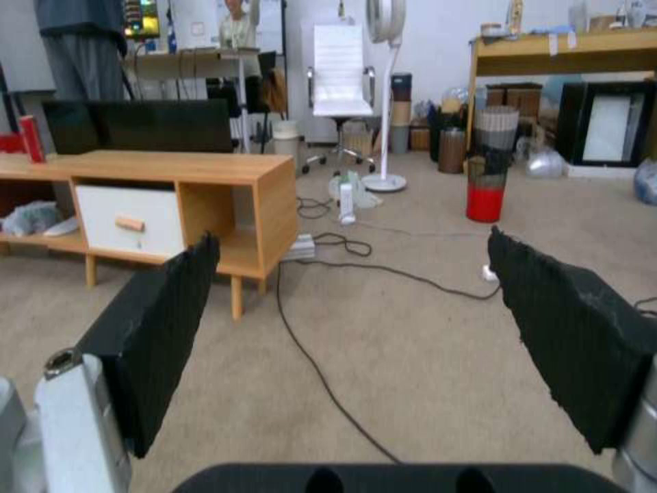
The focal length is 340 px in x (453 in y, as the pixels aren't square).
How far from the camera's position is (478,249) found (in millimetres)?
1508

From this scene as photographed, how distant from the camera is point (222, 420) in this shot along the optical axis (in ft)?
2.599

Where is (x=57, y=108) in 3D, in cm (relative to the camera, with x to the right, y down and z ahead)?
(-116.4, -43.4, 143.0)

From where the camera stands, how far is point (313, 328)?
1076 millimetres

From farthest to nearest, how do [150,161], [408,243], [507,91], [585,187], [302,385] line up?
[507,91] > [585,187] > [408,243] > [150,161] > [302,385]

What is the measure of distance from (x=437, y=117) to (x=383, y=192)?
1025mm

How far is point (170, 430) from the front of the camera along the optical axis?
77.6cm

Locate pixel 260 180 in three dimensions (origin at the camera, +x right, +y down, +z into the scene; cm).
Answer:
(-20.0, -13.9, 97.6)

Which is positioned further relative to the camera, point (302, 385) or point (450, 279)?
point (450, 279)

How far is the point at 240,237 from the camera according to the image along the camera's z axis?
126.4 centimetres

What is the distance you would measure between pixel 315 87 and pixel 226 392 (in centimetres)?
226.1

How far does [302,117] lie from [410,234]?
2.530 meters

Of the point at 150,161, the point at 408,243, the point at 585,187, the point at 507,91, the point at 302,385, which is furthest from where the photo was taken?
the point at 507,91

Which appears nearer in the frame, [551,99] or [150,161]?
[150,161]

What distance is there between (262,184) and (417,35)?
115.67 inches

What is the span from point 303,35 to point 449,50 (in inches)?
60.45

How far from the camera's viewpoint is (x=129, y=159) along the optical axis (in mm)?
1259

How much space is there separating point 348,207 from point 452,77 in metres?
2.220

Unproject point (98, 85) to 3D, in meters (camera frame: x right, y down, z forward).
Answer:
(-1.179, -0.608, 1.705)

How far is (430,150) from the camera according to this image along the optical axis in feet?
9.800

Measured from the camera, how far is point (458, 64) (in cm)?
329.1

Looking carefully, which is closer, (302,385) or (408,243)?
(302,385)

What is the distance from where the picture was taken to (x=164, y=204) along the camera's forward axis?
1.079 m
